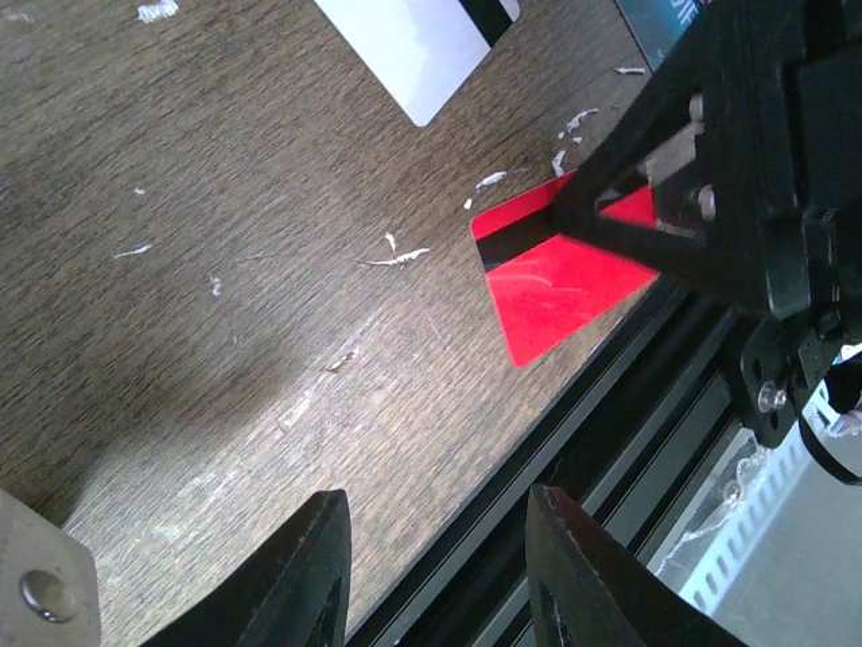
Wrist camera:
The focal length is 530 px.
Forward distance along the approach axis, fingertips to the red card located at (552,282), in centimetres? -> 10.2 cm
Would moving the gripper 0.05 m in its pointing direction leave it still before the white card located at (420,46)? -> Yes
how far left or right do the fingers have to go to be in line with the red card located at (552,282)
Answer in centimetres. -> 4.0 cm right
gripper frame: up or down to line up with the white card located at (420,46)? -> Up
